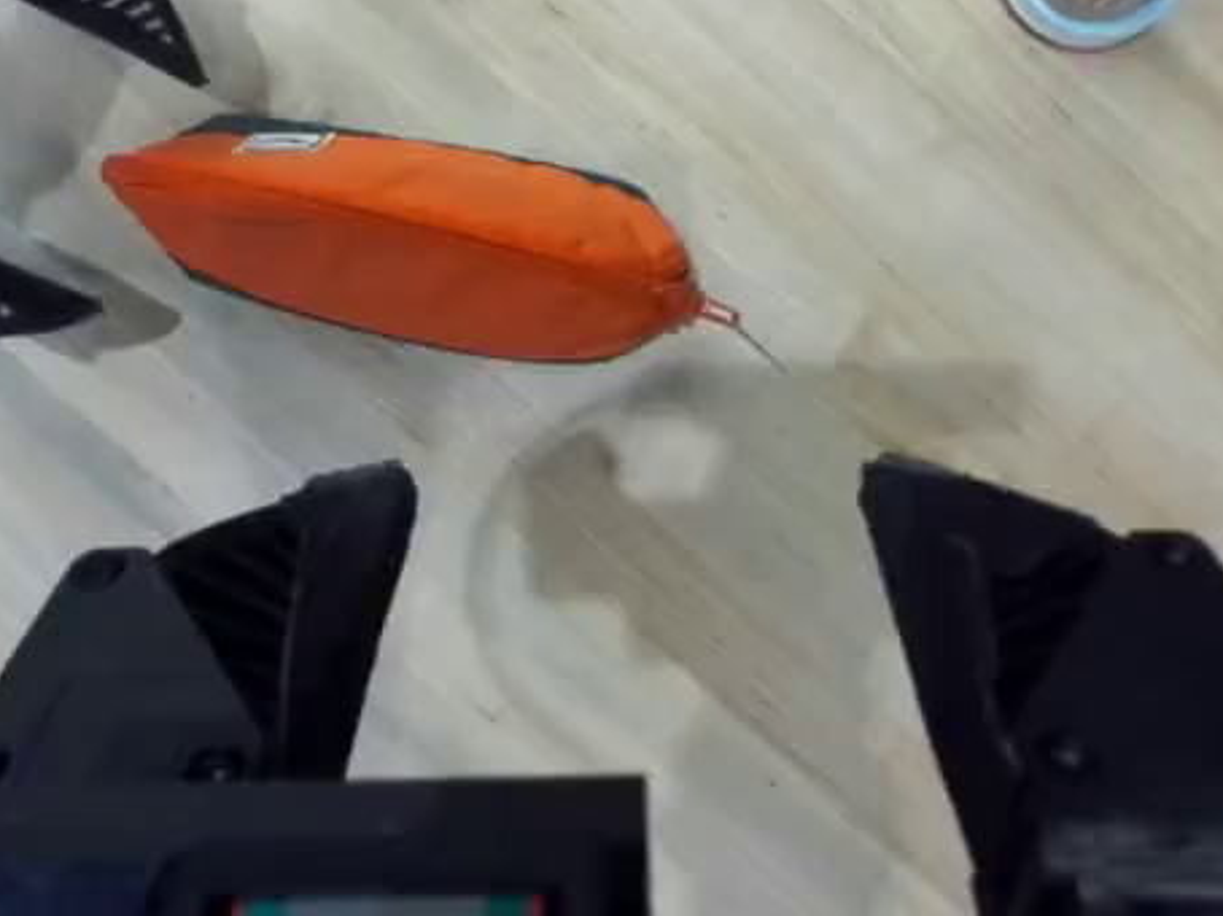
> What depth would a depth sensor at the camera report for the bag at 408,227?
approximately 36 centimetres
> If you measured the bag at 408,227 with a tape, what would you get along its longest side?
approximately 24 centimetres
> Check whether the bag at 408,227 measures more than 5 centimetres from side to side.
yep
